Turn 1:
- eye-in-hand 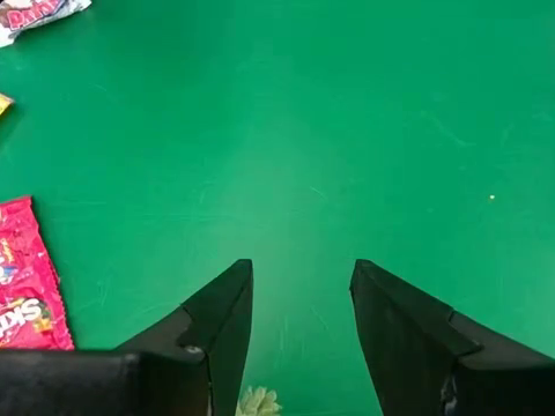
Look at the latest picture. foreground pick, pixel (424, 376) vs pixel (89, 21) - Pixel (424, 376)
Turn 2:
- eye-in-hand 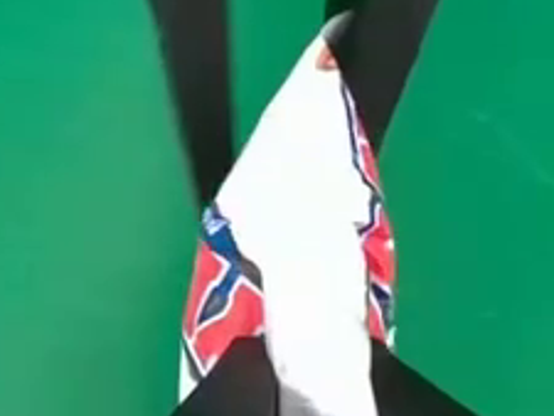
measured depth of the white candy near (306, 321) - 10.1 cm
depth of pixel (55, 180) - 29.8 cm
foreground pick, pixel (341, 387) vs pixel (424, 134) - Pixel (341, 387)
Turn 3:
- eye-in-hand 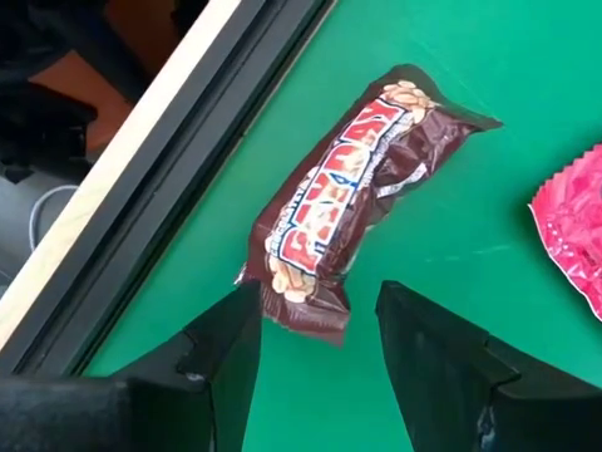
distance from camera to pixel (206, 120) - 12.7 cm
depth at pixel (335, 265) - 11.3 cm
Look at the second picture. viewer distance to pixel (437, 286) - 29.9 cm
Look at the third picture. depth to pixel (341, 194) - 11.4 cm
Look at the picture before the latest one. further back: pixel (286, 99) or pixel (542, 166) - Pixel (542, 166)
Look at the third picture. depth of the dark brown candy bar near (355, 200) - 11.3 cm
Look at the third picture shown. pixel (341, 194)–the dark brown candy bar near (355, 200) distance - 0.4 cm
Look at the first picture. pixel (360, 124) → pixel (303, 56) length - 9.1 cm
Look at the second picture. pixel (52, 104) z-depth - 31.5 cm
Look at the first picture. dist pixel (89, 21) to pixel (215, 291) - 39.5 cm
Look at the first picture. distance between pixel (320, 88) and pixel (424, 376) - 30.0 cm
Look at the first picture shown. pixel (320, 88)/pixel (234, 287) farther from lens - Pixel (320, 88)
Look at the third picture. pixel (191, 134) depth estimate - 12.6 cm
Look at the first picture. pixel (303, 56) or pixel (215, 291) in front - Pixel (215, 291)
